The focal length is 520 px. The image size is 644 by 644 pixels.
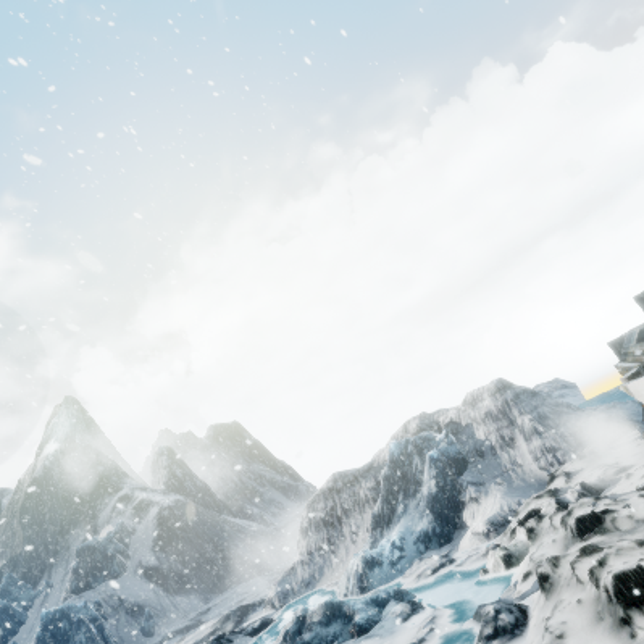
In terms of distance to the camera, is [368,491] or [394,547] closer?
[394,547]

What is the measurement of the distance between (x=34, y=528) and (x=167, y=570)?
24.6 meters

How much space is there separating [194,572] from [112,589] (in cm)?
767

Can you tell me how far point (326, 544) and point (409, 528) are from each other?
8230 mm

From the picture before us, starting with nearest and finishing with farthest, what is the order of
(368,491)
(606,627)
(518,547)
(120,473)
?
1. (606,627)
2. (518,547)
3. (368,491)
4. (120,473)

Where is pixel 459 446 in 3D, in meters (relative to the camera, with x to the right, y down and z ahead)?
(7.26, 6.86, 29.92)

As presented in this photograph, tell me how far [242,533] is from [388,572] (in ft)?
117

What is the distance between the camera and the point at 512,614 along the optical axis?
13525 millimetres

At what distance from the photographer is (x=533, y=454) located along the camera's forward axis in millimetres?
26569

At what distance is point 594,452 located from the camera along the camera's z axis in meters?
23.2

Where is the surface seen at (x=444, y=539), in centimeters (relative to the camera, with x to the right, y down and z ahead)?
(545, 1015, 2529)

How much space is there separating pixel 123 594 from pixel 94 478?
2358 centimetres

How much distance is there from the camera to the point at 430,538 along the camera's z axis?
2567 cm

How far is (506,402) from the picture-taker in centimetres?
2920

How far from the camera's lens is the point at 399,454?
31.7 metres

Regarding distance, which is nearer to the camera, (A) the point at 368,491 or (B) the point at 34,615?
(A) the point at 368,491

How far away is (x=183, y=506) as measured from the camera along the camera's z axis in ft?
183

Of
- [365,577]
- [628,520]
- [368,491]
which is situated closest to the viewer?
[628,520]

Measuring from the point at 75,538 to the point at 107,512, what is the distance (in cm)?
535

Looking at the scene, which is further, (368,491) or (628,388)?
(368,491)

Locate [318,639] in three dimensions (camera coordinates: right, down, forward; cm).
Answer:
(-28, 1128, 1879)

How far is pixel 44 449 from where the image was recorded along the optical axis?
73.8 meters

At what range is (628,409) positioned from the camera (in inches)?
1128
